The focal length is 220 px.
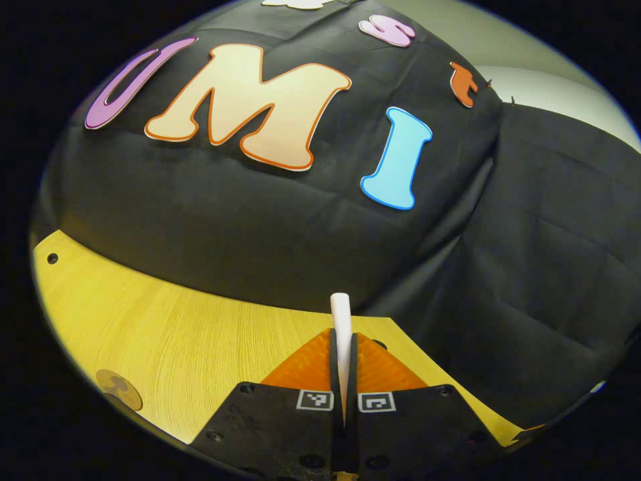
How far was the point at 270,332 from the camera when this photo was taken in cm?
40.1

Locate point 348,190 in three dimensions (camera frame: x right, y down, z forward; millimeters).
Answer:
(59, -126, 455)

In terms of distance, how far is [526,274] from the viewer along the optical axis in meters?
0.392

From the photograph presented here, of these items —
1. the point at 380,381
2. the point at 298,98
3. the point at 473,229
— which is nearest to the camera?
the point at 380,381

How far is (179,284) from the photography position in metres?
0.419

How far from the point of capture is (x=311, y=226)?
0.462 metres

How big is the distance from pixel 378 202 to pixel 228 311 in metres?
0.447

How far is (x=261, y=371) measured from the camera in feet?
0.939

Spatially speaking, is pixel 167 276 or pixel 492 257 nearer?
pixel 167 276

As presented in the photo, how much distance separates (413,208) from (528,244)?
0.383m

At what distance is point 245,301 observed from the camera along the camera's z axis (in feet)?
1.568

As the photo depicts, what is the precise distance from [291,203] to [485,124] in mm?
755

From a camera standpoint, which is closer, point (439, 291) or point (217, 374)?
point (217, 374)

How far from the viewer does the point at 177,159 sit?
12.52 inches

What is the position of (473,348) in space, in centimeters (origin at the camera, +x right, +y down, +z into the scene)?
(46.1, 38.6, 45.8)

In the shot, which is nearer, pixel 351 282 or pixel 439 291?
pixel 351 282

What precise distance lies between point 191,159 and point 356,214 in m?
0.383

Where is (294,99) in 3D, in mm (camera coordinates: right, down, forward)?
(-64, -323, 345)

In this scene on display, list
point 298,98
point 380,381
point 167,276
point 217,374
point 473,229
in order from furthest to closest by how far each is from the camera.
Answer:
point 473,229 > point 167,276 > point 298,98 > point 217,374 > point 380,381

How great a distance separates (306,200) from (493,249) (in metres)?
0.572

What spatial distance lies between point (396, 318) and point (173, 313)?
66.3 cm

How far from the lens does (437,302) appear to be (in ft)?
2.078

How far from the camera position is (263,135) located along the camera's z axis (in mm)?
359
